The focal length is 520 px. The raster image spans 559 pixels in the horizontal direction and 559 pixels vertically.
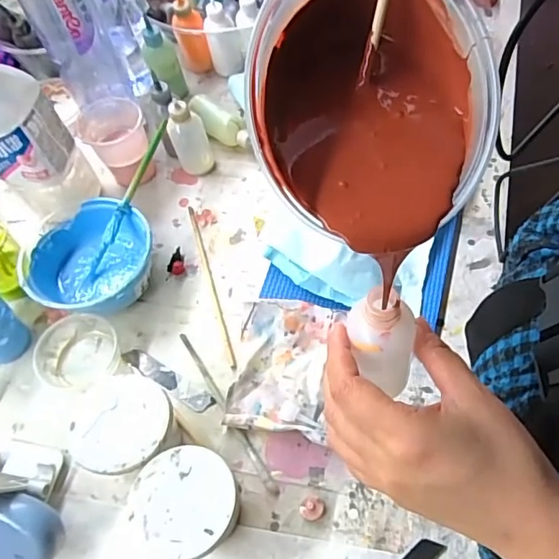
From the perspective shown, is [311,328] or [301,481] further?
[311,328]

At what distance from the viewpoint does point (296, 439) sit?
44.3 centimetres

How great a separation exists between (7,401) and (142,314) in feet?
0.449

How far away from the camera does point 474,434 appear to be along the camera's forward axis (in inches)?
8.72

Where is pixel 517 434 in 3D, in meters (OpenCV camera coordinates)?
(0.110, 0.072, 0.224)

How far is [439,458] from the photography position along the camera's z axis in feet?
0.701

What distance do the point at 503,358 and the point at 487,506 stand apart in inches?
5.65

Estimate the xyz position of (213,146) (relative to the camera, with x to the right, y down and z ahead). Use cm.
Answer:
(-7.4, -15.5, 62.2)

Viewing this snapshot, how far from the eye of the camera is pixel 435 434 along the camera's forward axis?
8.61 inches

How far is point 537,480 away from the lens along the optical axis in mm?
213

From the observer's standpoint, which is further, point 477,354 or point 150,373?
point 150,373

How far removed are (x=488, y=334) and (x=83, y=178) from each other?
0.442m

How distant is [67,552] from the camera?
42.5 cm

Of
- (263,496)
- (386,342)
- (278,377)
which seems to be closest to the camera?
(386,342)

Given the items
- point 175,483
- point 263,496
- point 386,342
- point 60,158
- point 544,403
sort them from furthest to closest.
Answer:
point 60,158
point 263,496
point 175,483
point 544,403
point 386,342

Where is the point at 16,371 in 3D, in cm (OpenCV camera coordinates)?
(-23.8, 8.6, 50.9)

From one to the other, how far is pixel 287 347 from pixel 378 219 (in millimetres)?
294

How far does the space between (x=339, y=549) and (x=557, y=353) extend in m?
0.233

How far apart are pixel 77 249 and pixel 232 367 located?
19.7cm

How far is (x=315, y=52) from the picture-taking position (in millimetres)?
250

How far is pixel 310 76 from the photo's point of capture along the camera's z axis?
10.10 inches

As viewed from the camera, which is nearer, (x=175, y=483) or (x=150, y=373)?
(x=175, y=483)

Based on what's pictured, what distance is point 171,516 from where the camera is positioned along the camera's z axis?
0.358 meters
